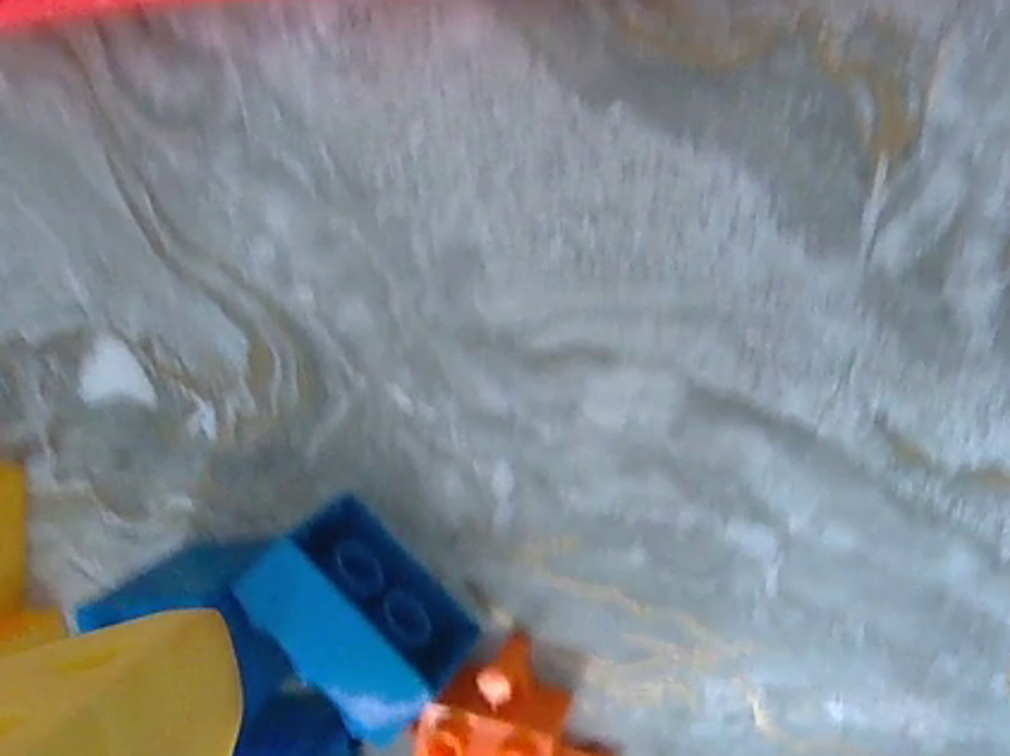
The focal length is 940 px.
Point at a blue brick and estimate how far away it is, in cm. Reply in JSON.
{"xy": [364, 623], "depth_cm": 19.8}
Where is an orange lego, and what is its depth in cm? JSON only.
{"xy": [494, 747], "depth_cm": 20.9}
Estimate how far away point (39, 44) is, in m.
0.231
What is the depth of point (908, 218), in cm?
20.1
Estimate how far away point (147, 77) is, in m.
0.227
